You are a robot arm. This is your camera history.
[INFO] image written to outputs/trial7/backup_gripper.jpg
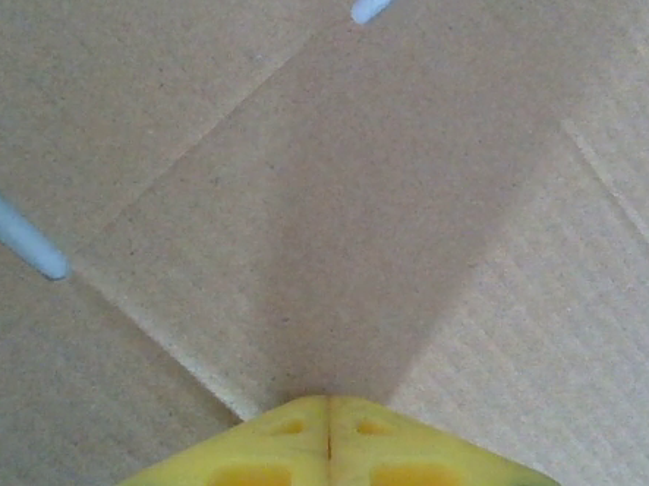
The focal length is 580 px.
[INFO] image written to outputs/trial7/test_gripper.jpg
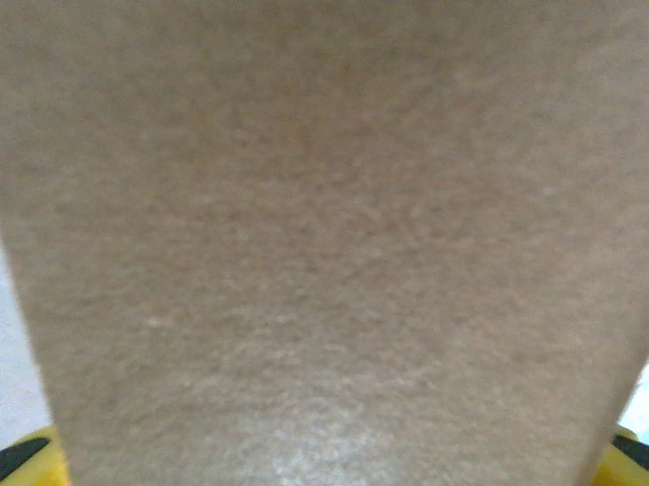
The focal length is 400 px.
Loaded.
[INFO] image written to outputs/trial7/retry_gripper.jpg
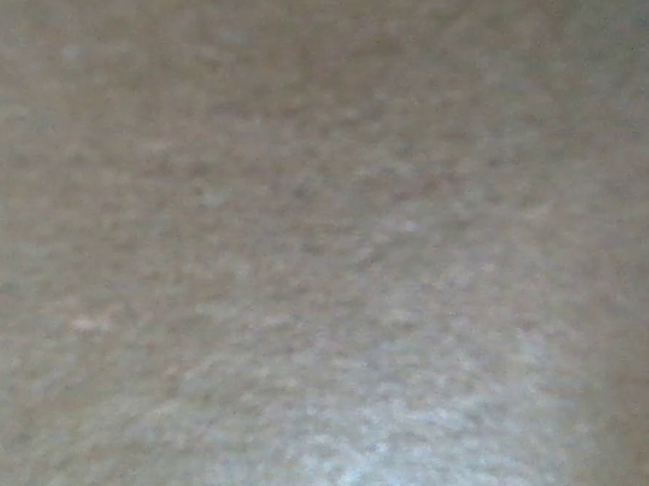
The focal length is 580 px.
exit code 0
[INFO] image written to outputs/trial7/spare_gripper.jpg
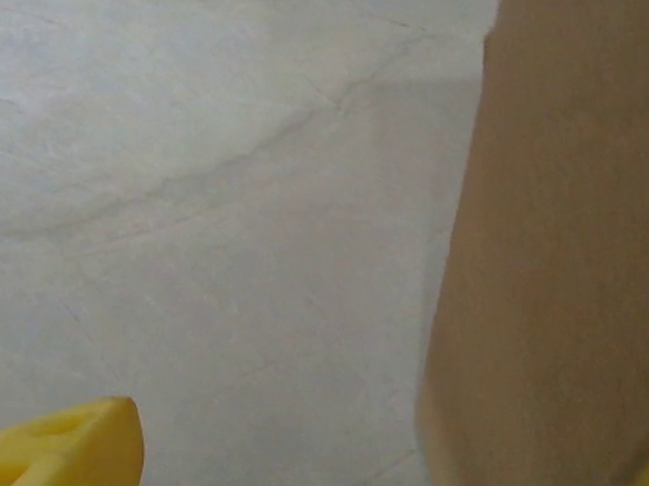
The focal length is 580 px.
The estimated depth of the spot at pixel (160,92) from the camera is 21.5 cm.
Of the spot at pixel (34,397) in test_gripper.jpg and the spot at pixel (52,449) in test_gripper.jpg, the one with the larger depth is the spot at pixel (34,397) in test_gripper.jpg.
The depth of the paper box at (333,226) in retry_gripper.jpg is 4.1 cm.
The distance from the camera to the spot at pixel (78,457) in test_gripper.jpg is 5.9 cm.
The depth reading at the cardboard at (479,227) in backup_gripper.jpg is 9.6 cm.
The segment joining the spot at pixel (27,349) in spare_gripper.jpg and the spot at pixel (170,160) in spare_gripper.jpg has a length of 7.5 cm.
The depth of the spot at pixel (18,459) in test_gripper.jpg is 5.8 cm.
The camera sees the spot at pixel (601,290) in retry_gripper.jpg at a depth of 4.3 cm.
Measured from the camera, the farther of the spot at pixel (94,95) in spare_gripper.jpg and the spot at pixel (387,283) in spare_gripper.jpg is the spot at pixel (94,95) in spare_gripper.jpg.
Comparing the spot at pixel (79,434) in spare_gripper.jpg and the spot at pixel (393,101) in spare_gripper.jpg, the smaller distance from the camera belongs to the spot at pixel (79,434) in spare_gripper.jpg.
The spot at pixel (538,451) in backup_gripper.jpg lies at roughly 10.5 cm from the camera.
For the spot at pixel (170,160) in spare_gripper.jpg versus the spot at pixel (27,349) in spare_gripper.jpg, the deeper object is the spot at pixel (170,160) in spare_gripper.jpg.
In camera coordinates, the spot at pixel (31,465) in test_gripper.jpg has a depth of 5.6 cm.
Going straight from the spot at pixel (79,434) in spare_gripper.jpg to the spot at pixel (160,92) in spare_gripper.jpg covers 16.2 cm.
